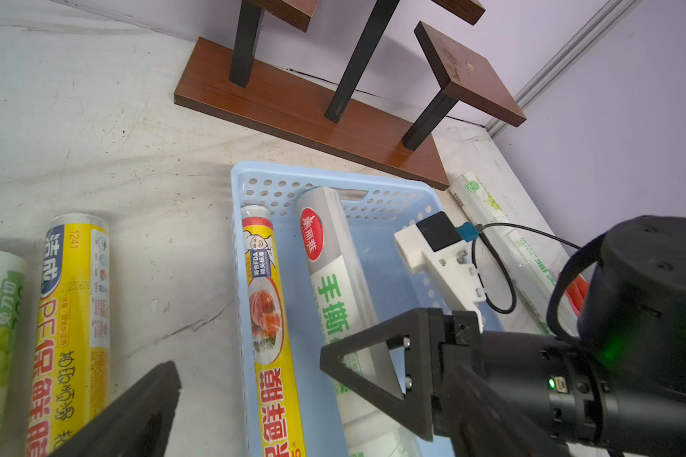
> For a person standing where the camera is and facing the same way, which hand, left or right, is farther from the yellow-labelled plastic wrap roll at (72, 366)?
right
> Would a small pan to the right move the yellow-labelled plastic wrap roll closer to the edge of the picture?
yes
